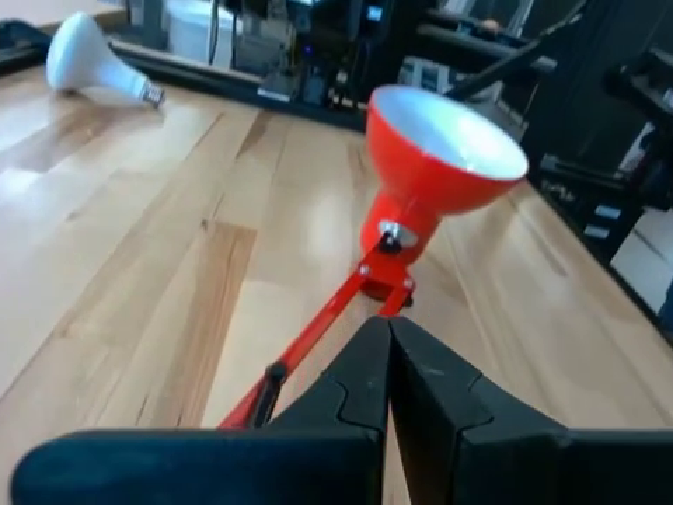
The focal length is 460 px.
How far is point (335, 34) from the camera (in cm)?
48.9
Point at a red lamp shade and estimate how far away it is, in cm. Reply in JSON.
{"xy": [453, 176], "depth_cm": 28.7}
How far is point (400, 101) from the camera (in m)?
0.349
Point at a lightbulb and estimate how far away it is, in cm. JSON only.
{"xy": [86, 65], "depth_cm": 53.1}
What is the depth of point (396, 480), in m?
0.234
